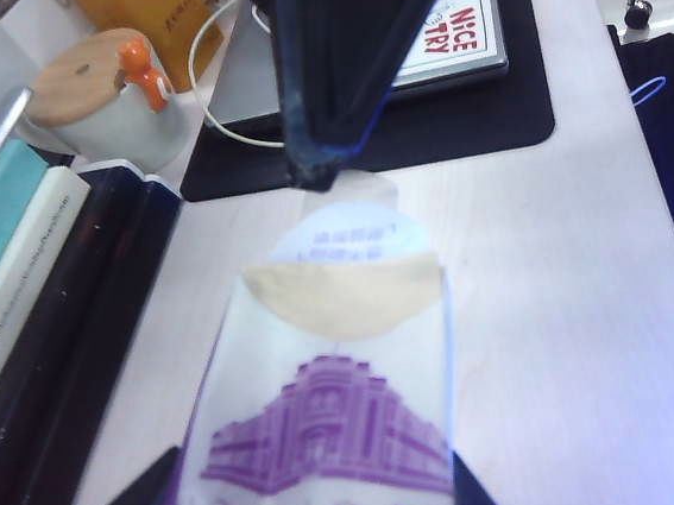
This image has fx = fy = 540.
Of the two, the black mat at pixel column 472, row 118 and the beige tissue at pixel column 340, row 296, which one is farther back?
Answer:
My answer is the black mat.
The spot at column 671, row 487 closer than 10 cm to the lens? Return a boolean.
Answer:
false
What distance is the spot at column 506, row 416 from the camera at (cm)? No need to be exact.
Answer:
It's 24 cm away.
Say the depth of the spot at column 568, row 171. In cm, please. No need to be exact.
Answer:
Close to 31 cm.
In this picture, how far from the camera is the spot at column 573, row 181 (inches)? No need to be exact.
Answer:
12 in.
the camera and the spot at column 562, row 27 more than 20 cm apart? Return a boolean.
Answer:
true
